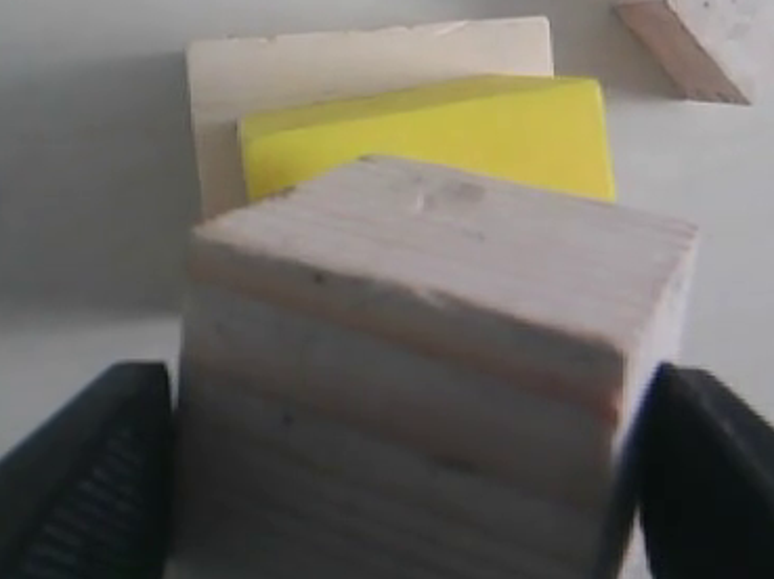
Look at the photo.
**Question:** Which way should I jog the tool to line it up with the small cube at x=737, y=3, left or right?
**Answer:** The answer is right.

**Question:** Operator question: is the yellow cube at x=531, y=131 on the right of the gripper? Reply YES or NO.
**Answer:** YES.

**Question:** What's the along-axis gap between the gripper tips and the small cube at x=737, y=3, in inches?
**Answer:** 6.8 in ahead.

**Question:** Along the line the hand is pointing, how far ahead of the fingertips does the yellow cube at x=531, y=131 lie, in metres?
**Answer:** Around 0.059 m to go.

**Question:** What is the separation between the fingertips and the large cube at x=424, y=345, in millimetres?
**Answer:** Close to 26 mm.

